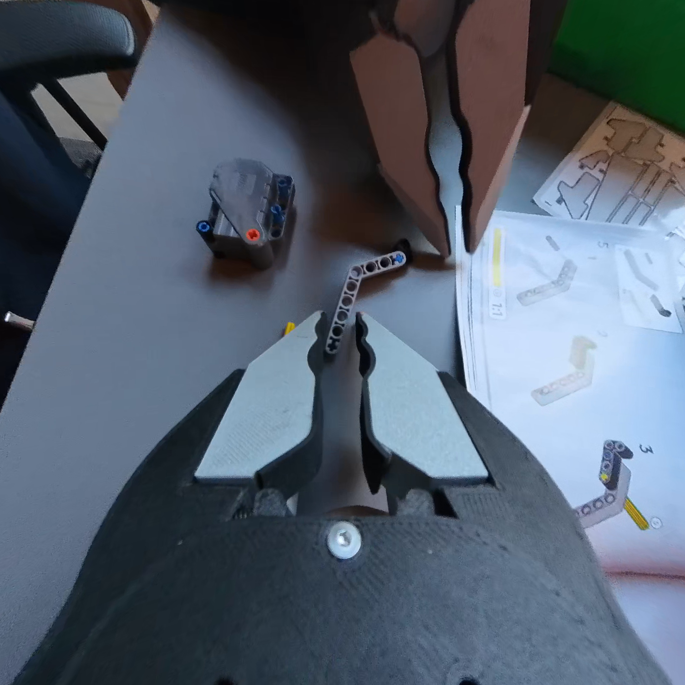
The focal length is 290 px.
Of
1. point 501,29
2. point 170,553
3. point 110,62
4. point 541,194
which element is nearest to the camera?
point 170,553

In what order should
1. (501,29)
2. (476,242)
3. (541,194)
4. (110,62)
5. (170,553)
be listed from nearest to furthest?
(170,553) → (501,29) → (476,242) → (541,194) → (110,62)

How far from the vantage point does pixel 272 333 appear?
15.4 cm

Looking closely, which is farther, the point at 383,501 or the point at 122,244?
the point at 122,244

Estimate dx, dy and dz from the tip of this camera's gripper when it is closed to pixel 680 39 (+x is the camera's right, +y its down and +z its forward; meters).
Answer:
(0.194, -0.160, 0.012)

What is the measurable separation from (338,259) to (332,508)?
0.130 meters

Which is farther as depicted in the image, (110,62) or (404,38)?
(110,62)

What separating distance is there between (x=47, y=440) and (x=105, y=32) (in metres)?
0.416

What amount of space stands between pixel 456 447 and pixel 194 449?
0.063m

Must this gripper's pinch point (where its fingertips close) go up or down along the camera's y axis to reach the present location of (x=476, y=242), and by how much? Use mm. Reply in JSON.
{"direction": "up", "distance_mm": 39}

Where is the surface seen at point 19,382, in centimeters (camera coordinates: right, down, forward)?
(-15.8, 1.9, 14.1)

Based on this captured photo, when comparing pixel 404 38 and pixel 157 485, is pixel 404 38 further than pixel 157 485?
Yes

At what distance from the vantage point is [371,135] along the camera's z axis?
0.130m

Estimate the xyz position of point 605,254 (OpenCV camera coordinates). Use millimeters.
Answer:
(160, -53, 175)

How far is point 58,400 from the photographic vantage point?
0.458 feet

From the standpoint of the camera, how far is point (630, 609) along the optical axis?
13.0 centimetres

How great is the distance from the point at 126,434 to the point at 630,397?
0.246 m

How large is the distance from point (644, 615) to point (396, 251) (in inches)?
8.13

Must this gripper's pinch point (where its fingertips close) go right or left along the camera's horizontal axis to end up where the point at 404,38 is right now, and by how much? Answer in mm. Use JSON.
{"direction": "right", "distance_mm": 24}

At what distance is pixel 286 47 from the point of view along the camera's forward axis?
20.2 centimetres

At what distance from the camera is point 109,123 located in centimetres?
106.1

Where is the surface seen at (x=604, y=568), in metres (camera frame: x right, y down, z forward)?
(0.110, 0.095, 0.120)

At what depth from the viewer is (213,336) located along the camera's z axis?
152 millimetres

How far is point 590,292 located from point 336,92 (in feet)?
0.563

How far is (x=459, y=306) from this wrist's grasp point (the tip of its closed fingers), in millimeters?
67

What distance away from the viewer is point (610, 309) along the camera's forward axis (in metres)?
0.165

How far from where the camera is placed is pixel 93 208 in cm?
16.4
